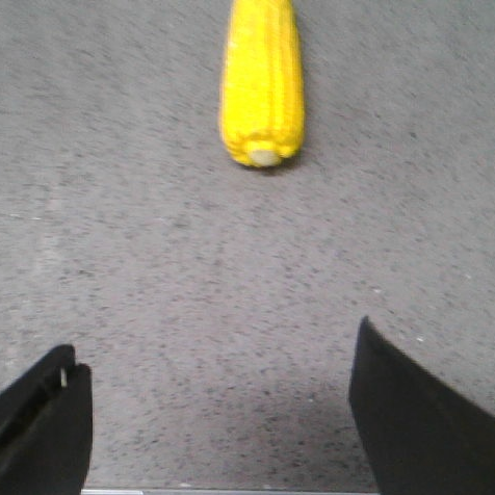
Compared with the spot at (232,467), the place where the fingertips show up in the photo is higher.
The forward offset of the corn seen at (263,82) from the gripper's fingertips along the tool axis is 23.0 centimetres.
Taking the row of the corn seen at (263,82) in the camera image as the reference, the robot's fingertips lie below it.
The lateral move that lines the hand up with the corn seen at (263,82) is 2.9 centimetres right.
